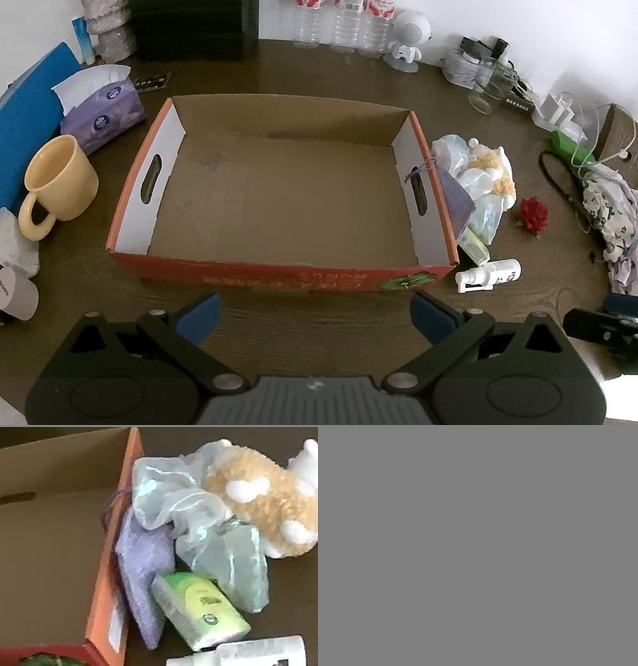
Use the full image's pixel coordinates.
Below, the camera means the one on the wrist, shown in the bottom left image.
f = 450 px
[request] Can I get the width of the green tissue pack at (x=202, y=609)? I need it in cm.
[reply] ~6.7 cm
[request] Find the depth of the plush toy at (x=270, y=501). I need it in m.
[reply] ~0.323 m
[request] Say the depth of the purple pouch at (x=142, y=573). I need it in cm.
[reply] ~32.3 cm
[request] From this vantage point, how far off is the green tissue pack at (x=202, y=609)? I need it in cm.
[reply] ~31.2 cm
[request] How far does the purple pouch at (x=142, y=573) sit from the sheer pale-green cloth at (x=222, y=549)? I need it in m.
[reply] ~0.062 m
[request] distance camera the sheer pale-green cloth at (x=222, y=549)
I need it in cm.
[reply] ~32.7 cm
